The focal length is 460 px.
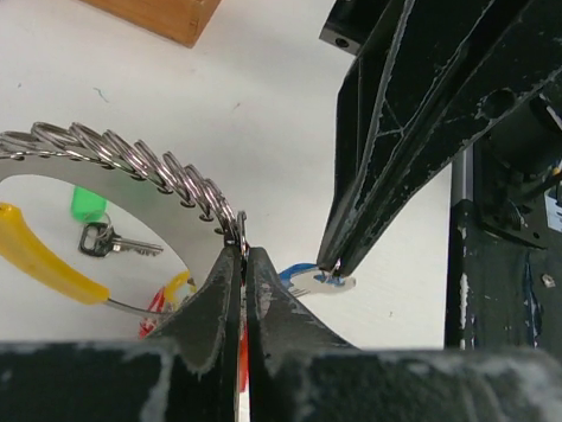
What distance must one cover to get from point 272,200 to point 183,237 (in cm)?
21.2

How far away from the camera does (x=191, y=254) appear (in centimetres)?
14.8

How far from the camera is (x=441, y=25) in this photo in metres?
0.123

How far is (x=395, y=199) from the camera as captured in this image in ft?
0.503

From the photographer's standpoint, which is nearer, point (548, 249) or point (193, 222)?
point (193, 222)

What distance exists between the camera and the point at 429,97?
0.451 feet

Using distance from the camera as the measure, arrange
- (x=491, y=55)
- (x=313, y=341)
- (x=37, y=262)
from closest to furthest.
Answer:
1. (x=313, y=341)
2. (x=491, y=55)
3. (x=37, y=262)

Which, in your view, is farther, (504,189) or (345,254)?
(504,189)

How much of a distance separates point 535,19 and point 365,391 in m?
0.116

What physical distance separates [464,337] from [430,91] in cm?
26.4

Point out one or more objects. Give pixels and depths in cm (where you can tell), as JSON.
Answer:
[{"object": "green-tagged key", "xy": [96, 224], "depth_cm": 29.4}, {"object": "blue-tagged key", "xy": [321, 282]}]

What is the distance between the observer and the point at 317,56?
0.457m

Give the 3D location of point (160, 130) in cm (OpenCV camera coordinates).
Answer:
(-9.3, -6.2, 35.0)

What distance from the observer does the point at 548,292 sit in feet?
1.304

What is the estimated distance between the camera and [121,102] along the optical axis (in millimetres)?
350

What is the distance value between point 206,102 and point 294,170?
9.2 cm

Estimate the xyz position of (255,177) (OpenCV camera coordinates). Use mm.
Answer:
(-20, -26, 359)

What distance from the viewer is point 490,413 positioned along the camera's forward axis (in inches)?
1.27
